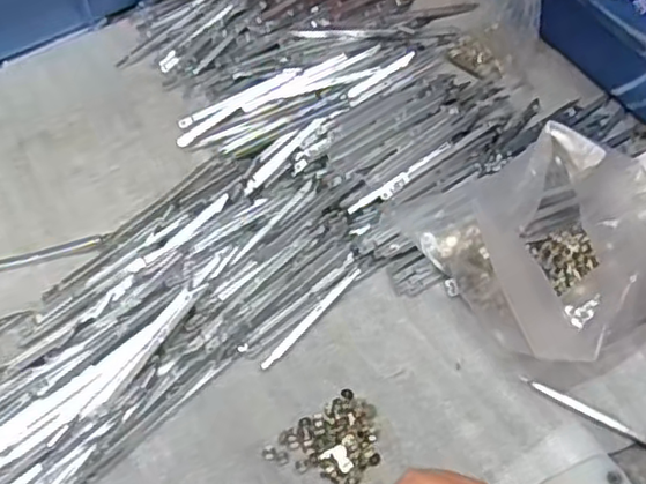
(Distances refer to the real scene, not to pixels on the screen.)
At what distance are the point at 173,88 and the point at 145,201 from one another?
3.66 inches

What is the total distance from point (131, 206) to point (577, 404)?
0.28 m

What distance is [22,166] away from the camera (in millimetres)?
493

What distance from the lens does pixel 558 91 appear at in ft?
1.74

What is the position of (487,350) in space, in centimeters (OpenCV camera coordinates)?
(9.0, 5.9, 41.6)

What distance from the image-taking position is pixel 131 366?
40.5cm

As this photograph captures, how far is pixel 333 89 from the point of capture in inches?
19.72

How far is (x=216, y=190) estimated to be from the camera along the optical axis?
0.47m

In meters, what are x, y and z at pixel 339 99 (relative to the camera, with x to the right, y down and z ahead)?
(0.011, -0.092, 0.492)

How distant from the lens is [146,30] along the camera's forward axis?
0.55 metres

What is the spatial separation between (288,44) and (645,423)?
1.093 feet

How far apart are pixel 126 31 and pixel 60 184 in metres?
0.14

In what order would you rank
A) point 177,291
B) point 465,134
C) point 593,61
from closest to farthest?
point 177,291, point 465,134, point 593,61

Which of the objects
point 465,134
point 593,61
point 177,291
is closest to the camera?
point 177,291

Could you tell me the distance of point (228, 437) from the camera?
1.304ft

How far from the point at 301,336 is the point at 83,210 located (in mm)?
159

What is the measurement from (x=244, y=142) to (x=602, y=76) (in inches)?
10.13

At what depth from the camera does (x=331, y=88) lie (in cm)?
50.1

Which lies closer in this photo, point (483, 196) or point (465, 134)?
point (483, 196)

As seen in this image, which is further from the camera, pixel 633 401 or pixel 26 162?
pixel 26 162

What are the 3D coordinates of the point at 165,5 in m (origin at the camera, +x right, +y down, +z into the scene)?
(-0.116, -0.177, 0.572)

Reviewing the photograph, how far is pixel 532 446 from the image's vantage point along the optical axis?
0.38 meters

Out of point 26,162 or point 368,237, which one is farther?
point 26,162
